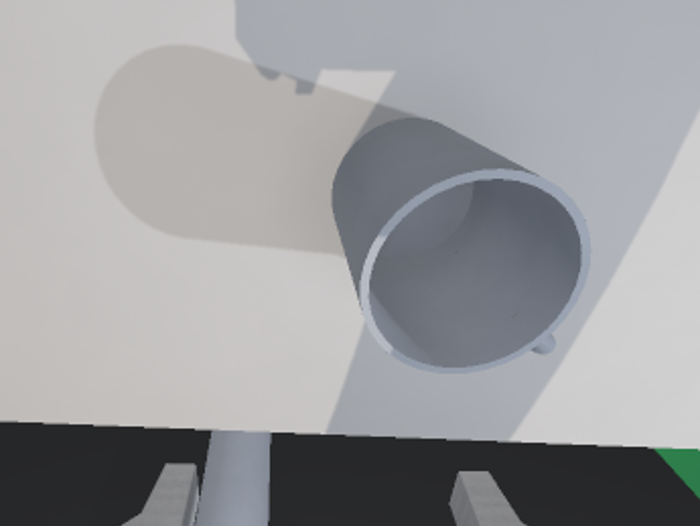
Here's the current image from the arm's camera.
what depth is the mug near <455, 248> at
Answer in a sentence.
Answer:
The camera is 26.1 cm from the mug near <455, 248>.
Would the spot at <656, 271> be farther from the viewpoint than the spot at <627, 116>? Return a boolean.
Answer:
true
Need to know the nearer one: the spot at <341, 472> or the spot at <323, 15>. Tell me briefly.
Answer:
Should be the spot at <323, 15>.
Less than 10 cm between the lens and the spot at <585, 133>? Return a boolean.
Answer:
false
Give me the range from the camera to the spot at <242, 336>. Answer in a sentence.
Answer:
It's 28.7 cm away.
